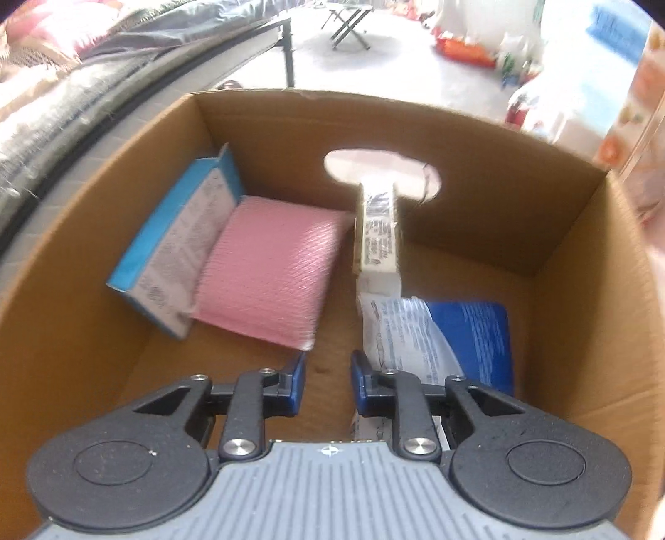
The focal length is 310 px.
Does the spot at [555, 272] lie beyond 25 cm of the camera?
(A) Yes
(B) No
B
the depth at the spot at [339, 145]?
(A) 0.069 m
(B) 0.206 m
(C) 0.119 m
B
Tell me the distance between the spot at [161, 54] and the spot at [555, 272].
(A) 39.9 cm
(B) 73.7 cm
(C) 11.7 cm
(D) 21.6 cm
B
